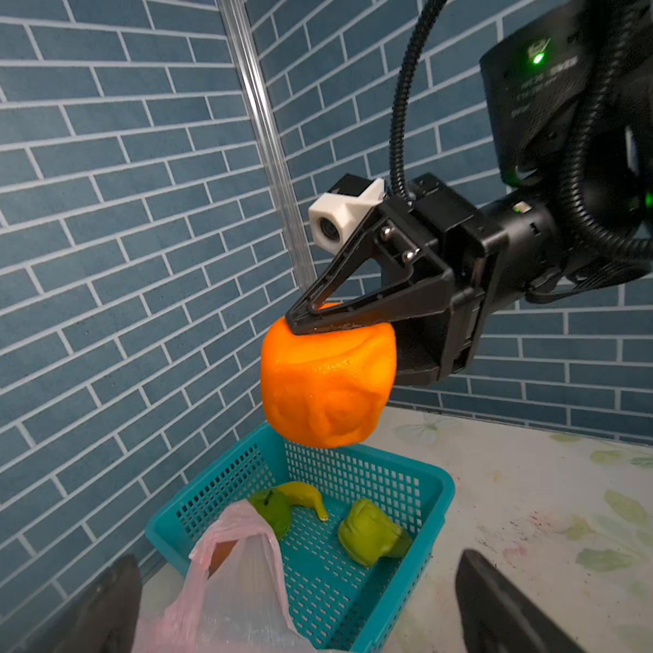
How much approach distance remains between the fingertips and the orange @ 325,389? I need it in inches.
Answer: Roughly 3.4 inches
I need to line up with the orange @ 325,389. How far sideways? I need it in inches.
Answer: Right 0.6 inches
